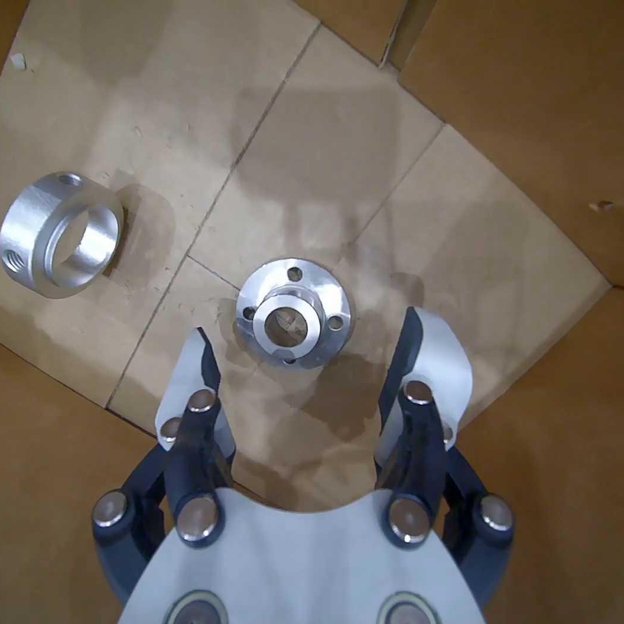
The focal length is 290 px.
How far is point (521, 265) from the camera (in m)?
0.134
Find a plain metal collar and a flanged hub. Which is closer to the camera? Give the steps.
Plain metal collar: at (61, 233), depth ≈ 9.6 cm
Flanged hub: at (295, 319), depth ≈ 14.8 cm
Comparison: 9.6 < 14.8
Closer: plain metal collar
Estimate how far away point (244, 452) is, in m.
0.179
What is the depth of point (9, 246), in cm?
9.0
